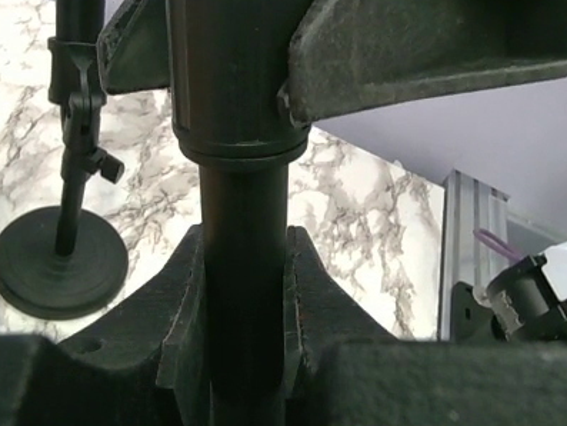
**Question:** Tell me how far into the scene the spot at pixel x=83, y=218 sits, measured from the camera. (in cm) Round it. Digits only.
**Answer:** 52

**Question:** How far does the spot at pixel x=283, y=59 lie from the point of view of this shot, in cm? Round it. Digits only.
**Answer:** 9

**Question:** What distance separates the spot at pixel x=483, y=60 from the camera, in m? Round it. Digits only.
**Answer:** 0.12

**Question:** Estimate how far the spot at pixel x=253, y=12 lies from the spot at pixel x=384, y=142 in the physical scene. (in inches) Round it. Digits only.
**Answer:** 29

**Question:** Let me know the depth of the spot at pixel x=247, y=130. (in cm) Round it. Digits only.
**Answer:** 9

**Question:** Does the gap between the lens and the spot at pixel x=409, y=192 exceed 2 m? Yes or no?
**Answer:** No.

